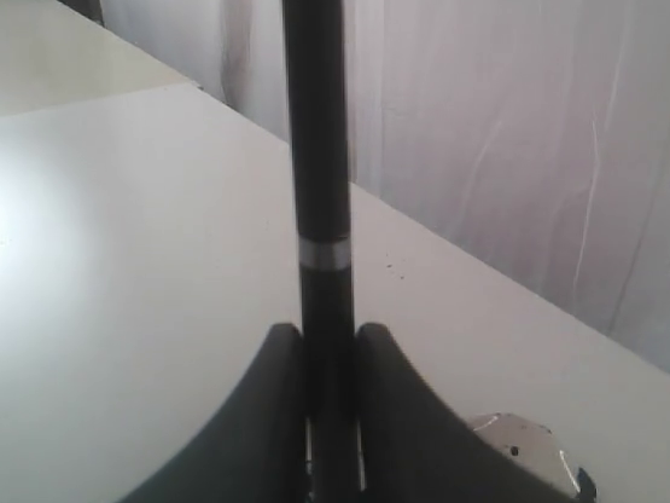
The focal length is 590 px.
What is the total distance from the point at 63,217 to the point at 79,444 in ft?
1.085

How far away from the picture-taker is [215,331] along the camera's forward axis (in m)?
0.505

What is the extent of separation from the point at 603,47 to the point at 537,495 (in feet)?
1.732

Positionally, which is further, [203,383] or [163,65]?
[163,65]

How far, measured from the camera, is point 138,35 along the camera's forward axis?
1658 mm

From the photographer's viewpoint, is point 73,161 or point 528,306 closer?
point 528,306

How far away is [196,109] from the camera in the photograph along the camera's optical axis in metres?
0.975

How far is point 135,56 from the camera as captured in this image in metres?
1.257

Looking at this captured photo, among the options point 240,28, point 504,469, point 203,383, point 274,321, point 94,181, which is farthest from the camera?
point 240,28

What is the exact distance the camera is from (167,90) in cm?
105.8

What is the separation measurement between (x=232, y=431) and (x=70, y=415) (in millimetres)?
395

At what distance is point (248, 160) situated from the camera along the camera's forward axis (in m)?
0.803

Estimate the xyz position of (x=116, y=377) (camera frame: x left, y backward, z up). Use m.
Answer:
(0.166, -0.457, -0.095)

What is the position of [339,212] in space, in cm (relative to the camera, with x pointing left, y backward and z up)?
(-0.1, -9.8, 0.6)

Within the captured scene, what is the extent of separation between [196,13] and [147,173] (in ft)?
2.135

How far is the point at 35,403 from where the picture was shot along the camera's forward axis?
43.4 centimetres

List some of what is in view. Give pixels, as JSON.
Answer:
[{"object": "pale band", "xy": [325, 254]}]

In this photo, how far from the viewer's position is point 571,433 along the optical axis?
43.5 cm
